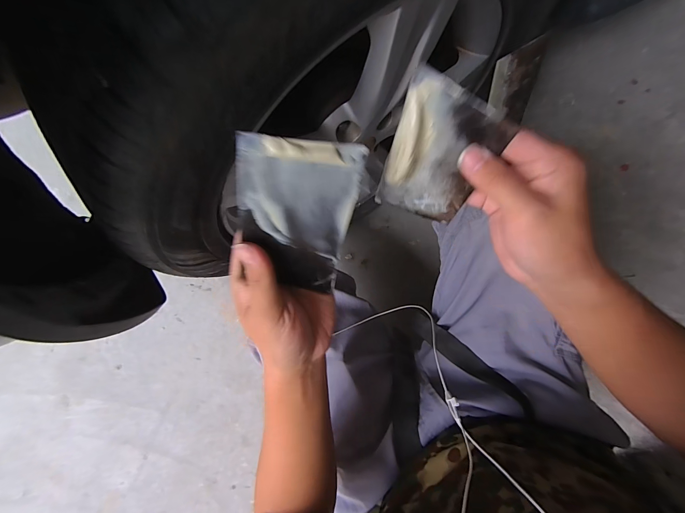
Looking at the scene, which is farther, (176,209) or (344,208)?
(176,209)

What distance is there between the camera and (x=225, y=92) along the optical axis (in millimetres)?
208

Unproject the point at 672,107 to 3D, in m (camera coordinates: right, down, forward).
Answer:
(0.783, -0.354, 0.733)

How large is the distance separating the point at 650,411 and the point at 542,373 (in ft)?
0.454

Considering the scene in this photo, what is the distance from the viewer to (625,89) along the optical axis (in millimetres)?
762

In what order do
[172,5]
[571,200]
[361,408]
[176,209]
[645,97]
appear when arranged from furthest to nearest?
[645,97], [361,408], [176,209], [571,200], [172,5]

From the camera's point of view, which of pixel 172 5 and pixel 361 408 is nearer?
pixel 172 5

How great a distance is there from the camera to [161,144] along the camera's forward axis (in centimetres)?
22.2

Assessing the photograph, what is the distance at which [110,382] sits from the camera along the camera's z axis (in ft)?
2.656

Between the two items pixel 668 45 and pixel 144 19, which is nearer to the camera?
pixel 144 19

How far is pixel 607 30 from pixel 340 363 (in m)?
1.020

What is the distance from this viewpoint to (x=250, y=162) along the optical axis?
181 mm

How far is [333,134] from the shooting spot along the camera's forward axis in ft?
1.361

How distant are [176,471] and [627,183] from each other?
4.322 ft

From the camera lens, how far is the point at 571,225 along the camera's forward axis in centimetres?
20.2

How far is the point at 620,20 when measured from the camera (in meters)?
0.765

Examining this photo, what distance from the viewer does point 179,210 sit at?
11.56 inches

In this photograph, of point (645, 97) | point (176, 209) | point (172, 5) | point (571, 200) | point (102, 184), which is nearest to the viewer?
point (172, 5)

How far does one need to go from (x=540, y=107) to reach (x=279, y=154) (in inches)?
33.30

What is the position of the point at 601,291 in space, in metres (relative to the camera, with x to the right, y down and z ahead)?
(0.182, 0.025, 0.217)

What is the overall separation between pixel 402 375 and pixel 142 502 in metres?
0.801

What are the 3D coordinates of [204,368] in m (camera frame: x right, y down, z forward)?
(-0.361, 0.295, 0.810)

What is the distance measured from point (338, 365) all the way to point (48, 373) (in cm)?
85.7
